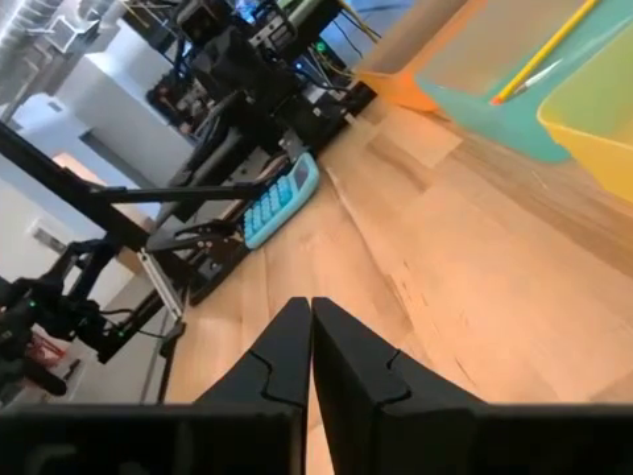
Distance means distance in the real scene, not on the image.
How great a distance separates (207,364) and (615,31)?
20.49 inches

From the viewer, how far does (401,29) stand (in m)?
0.67

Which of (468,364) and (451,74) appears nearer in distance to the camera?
(468,364)

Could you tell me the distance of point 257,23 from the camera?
0.52 metres

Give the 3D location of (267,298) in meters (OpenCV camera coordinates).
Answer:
(-0.061, 0.074, 0.516)

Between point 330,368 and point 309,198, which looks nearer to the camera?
point 330,368

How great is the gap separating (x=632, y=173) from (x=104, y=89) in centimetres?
410.3

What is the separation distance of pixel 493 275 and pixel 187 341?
0.45 metres

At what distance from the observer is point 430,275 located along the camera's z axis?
34.3 centimetres

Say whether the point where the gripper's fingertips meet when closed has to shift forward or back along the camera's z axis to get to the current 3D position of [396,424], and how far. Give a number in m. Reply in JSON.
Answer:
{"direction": "back", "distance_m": 0.053}

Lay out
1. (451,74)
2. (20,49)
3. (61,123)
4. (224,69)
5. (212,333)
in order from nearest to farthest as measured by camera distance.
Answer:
(451,74) → (224,69) → (212,333) → (20,49) → (61,123)

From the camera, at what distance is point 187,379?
0.53 meters

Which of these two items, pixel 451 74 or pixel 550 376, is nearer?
pixel 550 376

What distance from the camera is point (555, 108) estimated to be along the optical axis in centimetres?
28.3

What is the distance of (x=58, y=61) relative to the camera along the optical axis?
3.27 m

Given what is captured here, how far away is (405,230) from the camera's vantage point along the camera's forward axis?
40.5 centimetres

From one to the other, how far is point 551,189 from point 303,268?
26.8 cm

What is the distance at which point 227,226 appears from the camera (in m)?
0.72

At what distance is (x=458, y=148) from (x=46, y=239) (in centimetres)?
393.5

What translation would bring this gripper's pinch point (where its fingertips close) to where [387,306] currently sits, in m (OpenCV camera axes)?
(0.056, 0.037, 0.243)

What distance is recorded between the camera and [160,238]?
0.69m

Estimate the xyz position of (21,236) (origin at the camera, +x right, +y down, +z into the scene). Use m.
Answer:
(-2.515, -0.006, 3.413)

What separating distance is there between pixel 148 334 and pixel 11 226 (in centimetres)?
347.5

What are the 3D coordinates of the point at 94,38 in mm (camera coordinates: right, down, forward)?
(-1846, -1653, 3383)

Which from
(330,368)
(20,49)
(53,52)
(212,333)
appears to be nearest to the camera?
(330,368)

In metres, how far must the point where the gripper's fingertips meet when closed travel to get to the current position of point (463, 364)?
0.19

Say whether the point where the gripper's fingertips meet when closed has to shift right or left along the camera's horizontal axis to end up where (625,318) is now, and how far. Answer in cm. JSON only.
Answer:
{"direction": "right", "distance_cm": 15.1}
